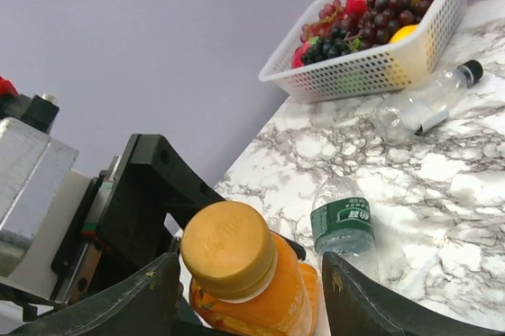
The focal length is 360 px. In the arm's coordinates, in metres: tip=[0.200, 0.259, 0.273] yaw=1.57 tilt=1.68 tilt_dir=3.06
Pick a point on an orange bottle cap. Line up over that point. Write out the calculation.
Orange bottle cap: pixel (228, 245)
Going straight down, the gripper lands at: (249, 262)
Gap right in the image: about -0.005 m
Gap up in the image: about 0.005 m
Image right, in the arm's axes = (cos(yaw), sin(yaw)) = (cos(1.57), sin(1.57)) = (0.001, 1.000)
Image up, in the arm's axes = (-sin(yaw), cos(yaw)) = (-1.000, 0.001)
Move = gap right * image right + gap up * image up = -0.005 * (0.001, 1.000) + 0.005 * (-1.000, 0.001) = (-0.005, -0.005) m
New position = tip + move = (0.200, 0.259) + (-0.005, -0.005) = (0.195, 0.254) m
Length of the move = sqrt((-0.005)^2 + (-0.005)^2) = 0.007 m
Already lined up (within 0.02 m)? 0.007 < 0.02, so yes
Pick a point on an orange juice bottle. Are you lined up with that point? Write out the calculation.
Orange juice bottle: pixel (248, 287)
Going straight down, the gripper lands at: (249, 262)
Gap right in the image: about -0.007 m
Gap up in the image: about -0.005 m
Image right, in the arm's axes = (cos(yaw), sin(yaw)) = (cos(1.57), sin(1.57)) = (0.001, 1.000)
Image up, in the arm's axes = (-sin(yaw), cos(yaw)) = (-1.000, 0.001)
Move = gap right * image right + gap up * image up = -0.007 * (0.001, 1.000) + (-0.005) * (-1.000, 0.001) = (0.005, -0.007) m
New position = tip + move = (0.200, 0.259) + (0.005, -0.007) = (0.205, 0.252) m
Length of the move = sqrt(0.005^2 + (-0.007)^2) = 0.009 m
Lined up (within 0.02 m)? 0.009 < 0.02, so yes
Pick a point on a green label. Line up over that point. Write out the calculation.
Green label: pixel (346, 213)
Going straight down, the gripper lands at: (249, 262)
Gap right in the image: about -0.012 m, ignoring height (the point only appears right of the landing spot because of the viewpoint)
Gap up in the image: about 0.219 m
Image right, in the arm's axes = (cos(yaw), sin(yaw)) = (cos(1.57), sin(1.57)) = (0.001, 1.000)
Image up, in the arm's axes = (-sin(yaw), cos(yaw)) = (-1.000, 0.001)
Move = gap right * image right + gap up * image up = -0.012 * (0.001, 1.000) + 0.219 * (-1.000, 0.001) = (-0.219, -0.012) m
New position = tip + move = (0.200, 0.259) + (-0.219, -0.012) = (-0.019, 0.247) m
Length of the move = sqrt((-0.219)^2 + (-0.012)^2) = 0.219 m
Already lined up (within 0.02 m)? 0.219 >= 0.02, so no
